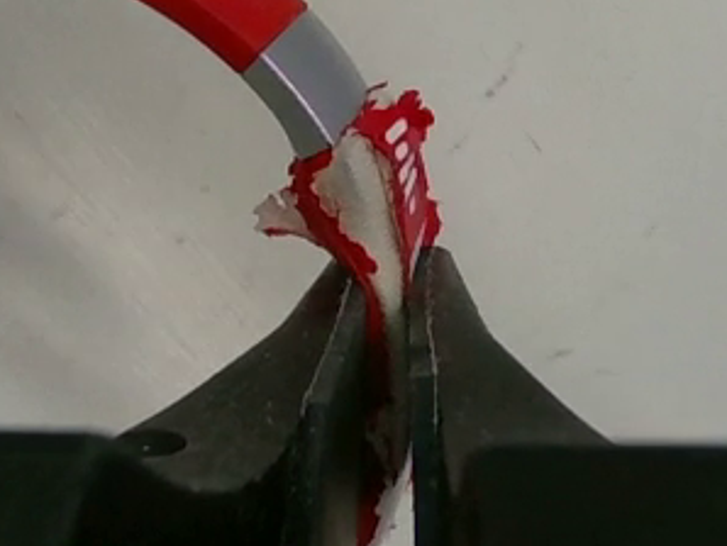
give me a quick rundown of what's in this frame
Two dark gripper jaws are closed around a strip of torn red and off-white material. A curved red and grey band runs from the top edge down to the torn part. The background is a pale surface with a few scuff marks.
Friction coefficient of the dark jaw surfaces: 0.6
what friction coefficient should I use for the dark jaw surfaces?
Use a friction coefficient of 0.6.
How far is the spot at <128, 88> from me, looking through this camera in cm? Answer in JSON.
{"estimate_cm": 38.1}
How far is the frayed red-and-white headband padding located at <381, 203> from where the picture was taken in cm? Answer in JSON.
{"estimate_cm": 12.0}
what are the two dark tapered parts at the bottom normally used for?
They're used for gripping and holding objects.
For the spot at <606, 330> and the spot at <79, 28>, which is farther from the camera? Answer in JSON.
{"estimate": "spot at <606, 330>"}
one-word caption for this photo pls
Frayed
Tell me how far into the scene the spot at <171, 215> sits, measured from the camera. Give it in cm. Answer in JSON.
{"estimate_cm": 38.5}
